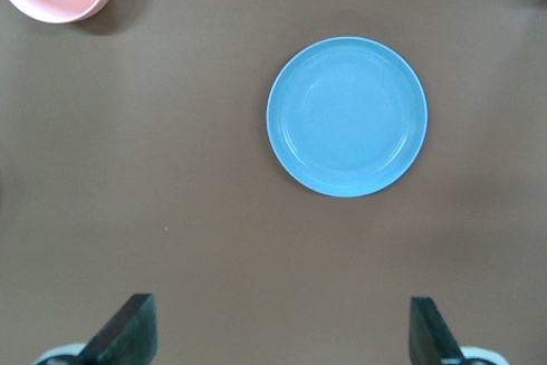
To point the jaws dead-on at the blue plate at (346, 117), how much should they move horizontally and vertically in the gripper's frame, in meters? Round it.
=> Go 0.05 m to the right and 0.06 m up.
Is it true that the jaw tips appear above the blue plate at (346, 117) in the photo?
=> No.
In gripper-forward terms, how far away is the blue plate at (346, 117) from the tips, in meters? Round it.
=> That'd be 0.40 m.
